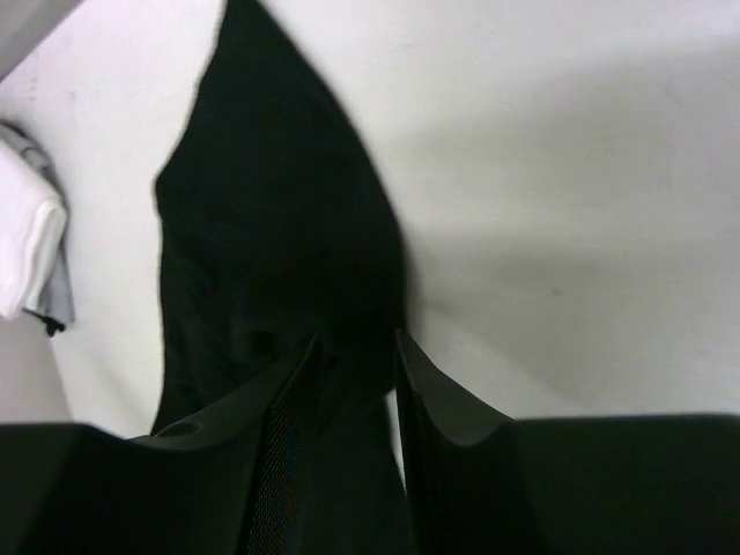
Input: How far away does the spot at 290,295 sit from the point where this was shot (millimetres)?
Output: 184 millimetres
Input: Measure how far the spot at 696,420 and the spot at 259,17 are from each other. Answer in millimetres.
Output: 192 millimetres
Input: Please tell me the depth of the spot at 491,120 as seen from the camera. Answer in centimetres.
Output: 13.0 centimetres
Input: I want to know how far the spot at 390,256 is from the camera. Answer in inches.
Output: 6.4 inches
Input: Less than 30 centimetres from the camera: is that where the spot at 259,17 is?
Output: yep
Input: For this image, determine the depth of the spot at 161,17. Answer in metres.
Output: 0.227 metres
